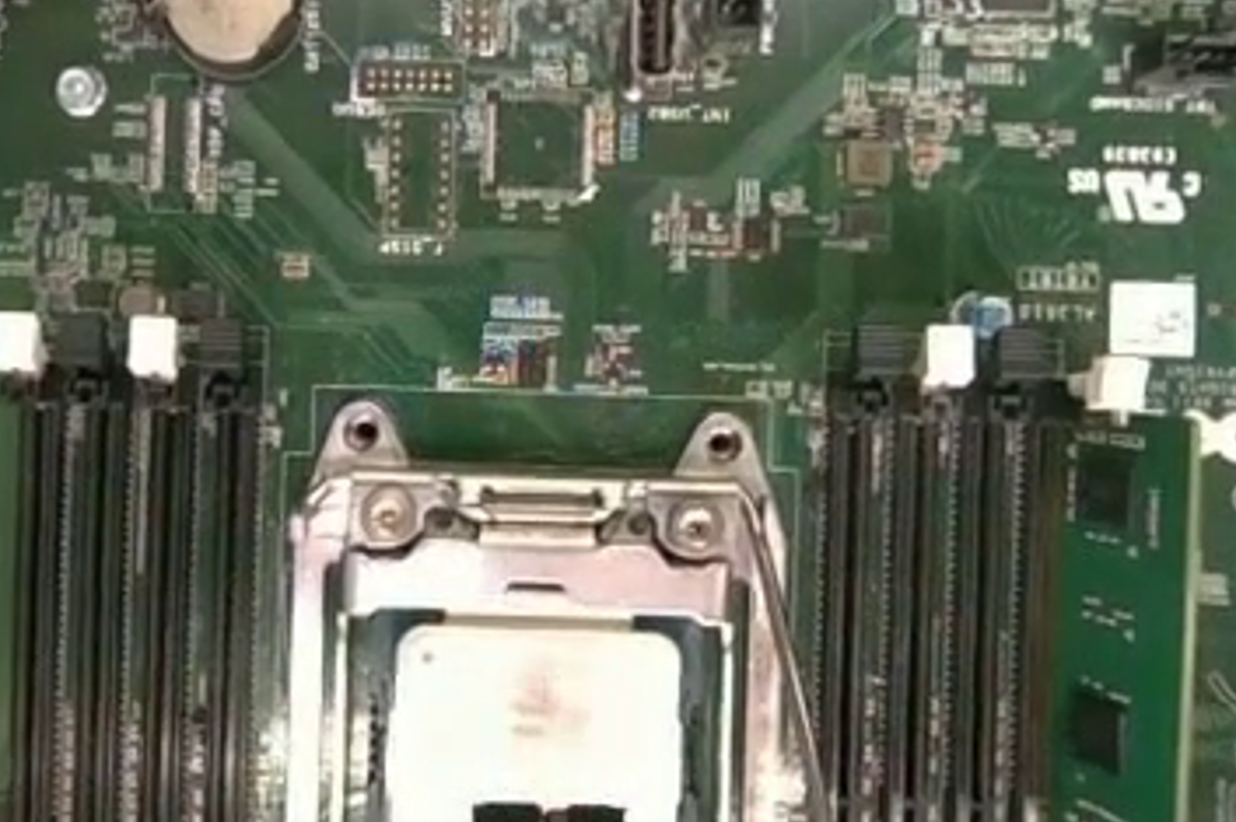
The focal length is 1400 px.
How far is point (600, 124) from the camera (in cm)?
21.7
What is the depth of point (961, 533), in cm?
21.1
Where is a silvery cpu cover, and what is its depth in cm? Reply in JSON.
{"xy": [533, 515], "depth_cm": 21.0}
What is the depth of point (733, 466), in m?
0.21
